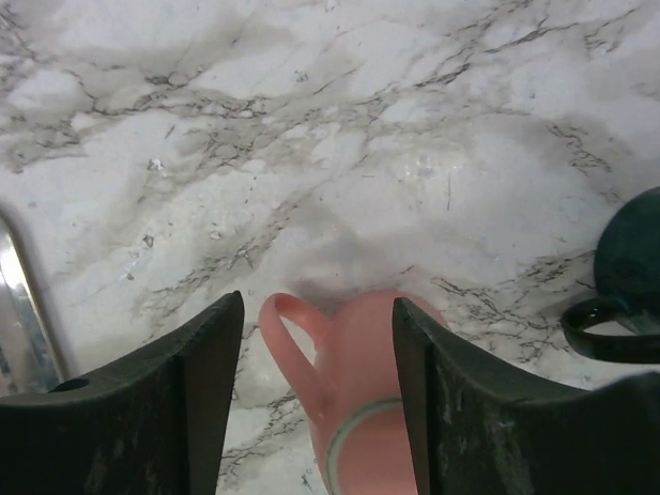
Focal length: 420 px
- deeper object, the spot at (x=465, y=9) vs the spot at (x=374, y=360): The spot at (x=465, y=9).
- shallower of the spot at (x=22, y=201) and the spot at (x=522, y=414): The spot at (x=522, y=414).
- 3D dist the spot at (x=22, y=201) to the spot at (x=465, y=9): 27.7 cm.
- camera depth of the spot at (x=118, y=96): 24.0 cm.
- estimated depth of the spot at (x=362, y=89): 22.9 cm.
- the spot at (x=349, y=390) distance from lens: 15.4 cm.
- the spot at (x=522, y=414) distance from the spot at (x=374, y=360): 12.4 cm.
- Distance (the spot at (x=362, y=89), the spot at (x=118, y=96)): 13.9 cm.
